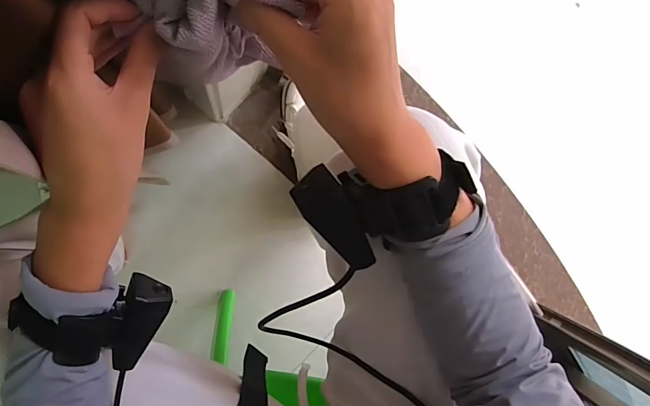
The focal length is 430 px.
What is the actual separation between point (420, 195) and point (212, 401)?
0.269m

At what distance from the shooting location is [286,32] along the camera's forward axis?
0.640ft

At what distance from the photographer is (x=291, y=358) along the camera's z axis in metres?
0.747

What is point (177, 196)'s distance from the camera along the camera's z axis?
684 mm

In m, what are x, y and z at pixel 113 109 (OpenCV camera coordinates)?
(-0.100, -0.048, 0.189)

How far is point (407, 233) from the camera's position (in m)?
0.243

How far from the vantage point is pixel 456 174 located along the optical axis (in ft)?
0.777

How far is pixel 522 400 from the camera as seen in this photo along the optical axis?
0.775ft

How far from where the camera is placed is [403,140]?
22.3cm

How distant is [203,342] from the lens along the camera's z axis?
2.329 ft

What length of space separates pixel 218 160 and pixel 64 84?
1.766 ft

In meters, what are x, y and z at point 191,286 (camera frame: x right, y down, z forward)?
(-0.228, 0.141, 0.703)

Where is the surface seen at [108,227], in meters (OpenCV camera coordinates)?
(-0.116, 0.011, 0.212)

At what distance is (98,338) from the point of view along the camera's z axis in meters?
0.229
